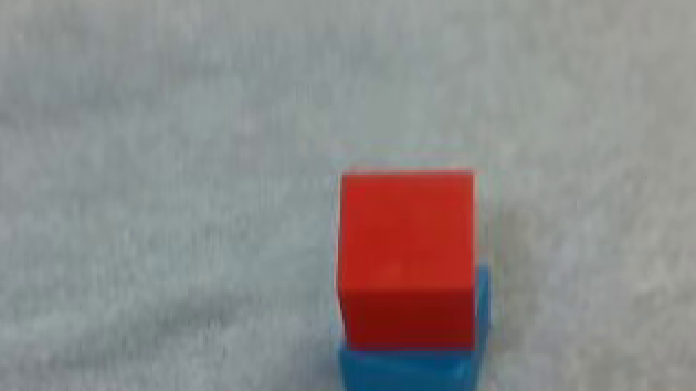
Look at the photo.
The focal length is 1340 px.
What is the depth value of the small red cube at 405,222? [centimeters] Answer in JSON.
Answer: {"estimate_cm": 39.0}
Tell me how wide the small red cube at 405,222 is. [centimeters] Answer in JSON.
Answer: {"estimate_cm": 3.8}
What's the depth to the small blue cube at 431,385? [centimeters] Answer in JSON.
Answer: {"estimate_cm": 41.5}
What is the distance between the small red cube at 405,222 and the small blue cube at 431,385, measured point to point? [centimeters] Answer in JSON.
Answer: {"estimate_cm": 5.7}
